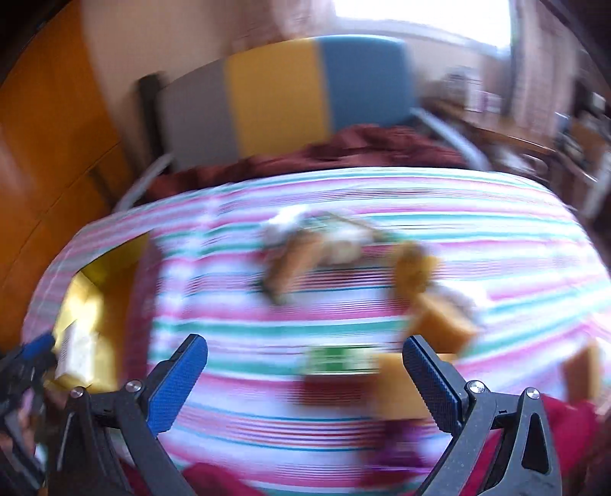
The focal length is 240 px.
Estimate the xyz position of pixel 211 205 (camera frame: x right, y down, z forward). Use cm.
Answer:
(-18.9, -12.6, 44.2)

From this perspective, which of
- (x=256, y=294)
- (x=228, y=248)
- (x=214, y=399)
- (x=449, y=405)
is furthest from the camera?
(x=228, y=248)

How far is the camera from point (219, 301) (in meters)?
0.28

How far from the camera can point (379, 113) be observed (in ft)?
2.49

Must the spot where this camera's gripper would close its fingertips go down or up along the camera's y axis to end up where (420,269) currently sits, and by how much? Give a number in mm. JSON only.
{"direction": "up", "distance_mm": 34}

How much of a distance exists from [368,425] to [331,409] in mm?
38

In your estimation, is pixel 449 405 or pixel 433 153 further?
pixel 433 153

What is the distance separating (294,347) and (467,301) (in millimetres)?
193

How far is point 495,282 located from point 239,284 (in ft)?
1.14

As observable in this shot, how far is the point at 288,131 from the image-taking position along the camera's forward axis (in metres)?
0.83

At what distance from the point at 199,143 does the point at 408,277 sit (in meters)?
1.02

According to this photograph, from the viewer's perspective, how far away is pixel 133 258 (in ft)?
1.21

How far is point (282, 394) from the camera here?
0.671ft

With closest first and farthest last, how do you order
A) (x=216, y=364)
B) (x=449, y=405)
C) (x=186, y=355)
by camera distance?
(x=449, y=405) < (x=186, y=355) < (x=216, y=364)

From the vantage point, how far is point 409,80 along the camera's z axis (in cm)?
64.8

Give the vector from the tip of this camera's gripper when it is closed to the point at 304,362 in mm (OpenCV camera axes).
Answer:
(0, 59, 95)

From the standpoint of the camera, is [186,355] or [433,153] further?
[433,153]

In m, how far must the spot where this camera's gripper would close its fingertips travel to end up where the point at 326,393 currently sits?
0.11

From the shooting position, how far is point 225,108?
77.3 cm

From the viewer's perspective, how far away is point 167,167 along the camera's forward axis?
90.4cm

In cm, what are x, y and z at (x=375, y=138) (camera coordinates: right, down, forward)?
(19.7, -35.3, 55.2)

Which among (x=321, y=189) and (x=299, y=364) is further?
(x=321, y=189)

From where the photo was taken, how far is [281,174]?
0.48 metres

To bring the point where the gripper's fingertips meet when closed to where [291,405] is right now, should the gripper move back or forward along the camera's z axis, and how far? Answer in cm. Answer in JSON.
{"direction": "forward", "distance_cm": 6.8}

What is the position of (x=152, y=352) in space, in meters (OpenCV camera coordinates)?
(-0.200, 0.113, 0.249)

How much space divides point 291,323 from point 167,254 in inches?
10.41

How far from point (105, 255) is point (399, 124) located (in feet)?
3.47
